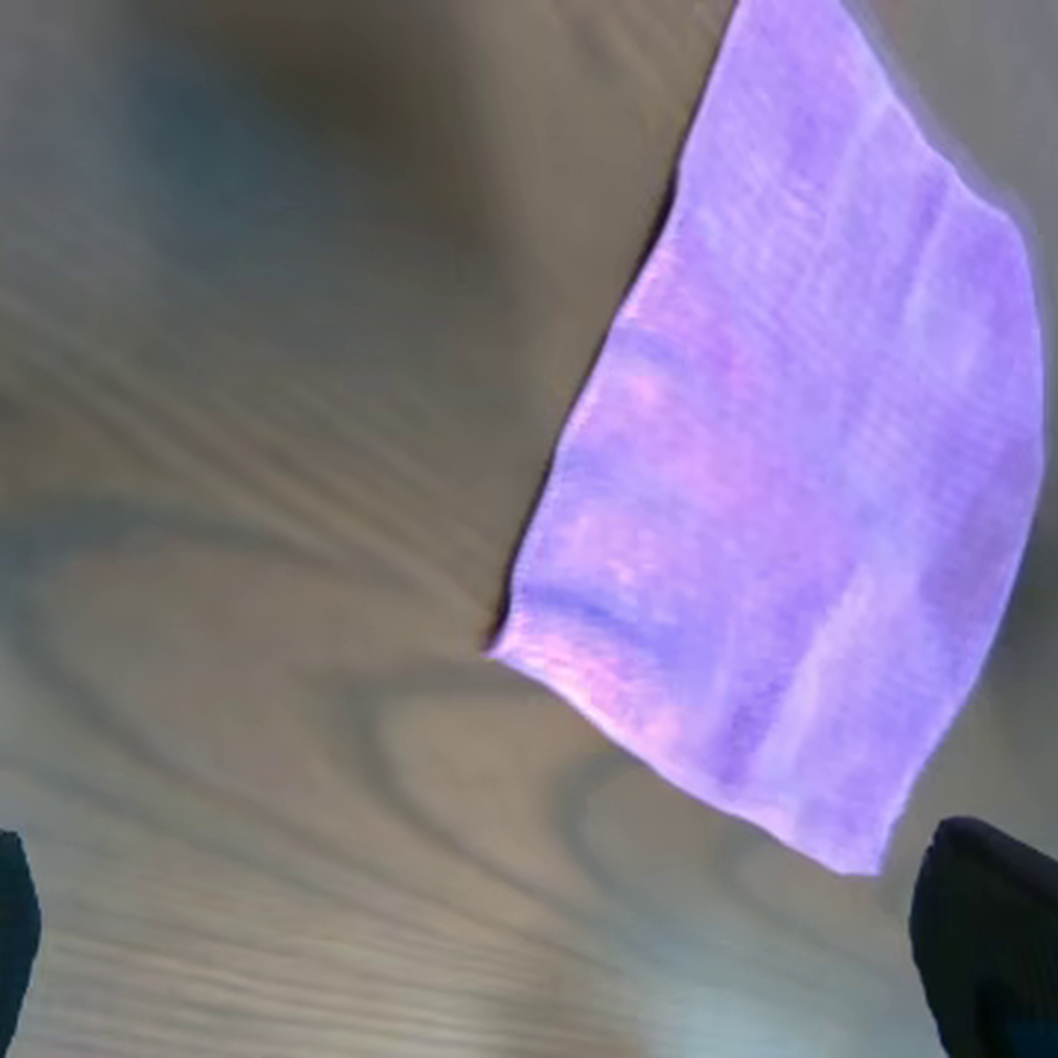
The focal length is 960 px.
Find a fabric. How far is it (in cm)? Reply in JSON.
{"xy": [765, 568], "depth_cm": 38.8}
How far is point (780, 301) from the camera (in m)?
0.370
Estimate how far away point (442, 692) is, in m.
0.306
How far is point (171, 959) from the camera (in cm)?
26.7
